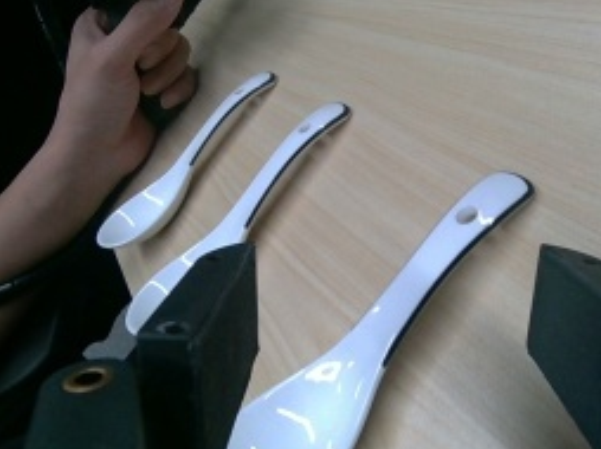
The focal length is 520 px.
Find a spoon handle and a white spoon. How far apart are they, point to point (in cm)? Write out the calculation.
Spoon handle: pixel (498, 197), depth ≈ 15.1 cm
White spoon: pixel (332, 116), depth ≈ 22.3 cm
Gap in the image plane ≈ 6.5 cm
Depth gap = 22.3 − 15.1 = 7.2 cm
Straight-line distance = √(gap in the image plane² + depth gap²) = √(6.5² + 7.2²) = 9.7 cm
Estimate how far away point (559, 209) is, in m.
0.144
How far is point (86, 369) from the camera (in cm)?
6.8
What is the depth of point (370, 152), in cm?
20.7
